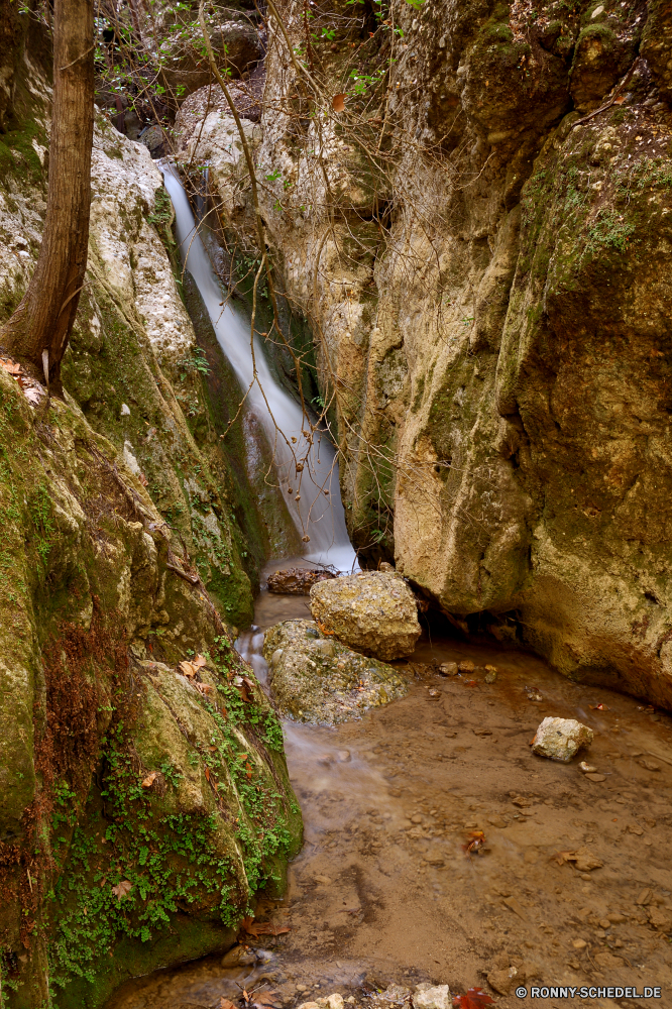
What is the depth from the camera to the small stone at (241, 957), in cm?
278.9
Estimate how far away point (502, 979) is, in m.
2.69
